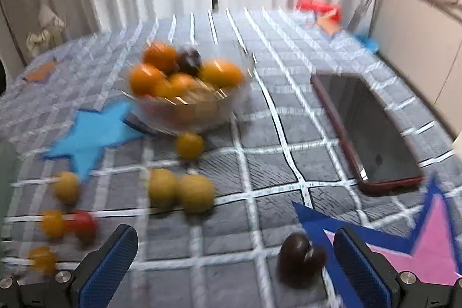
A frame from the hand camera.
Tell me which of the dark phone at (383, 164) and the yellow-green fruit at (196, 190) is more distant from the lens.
dark phone
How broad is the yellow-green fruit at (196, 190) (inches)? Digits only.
0.9
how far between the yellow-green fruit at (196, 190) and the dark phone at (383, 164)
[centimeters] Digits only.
15.3
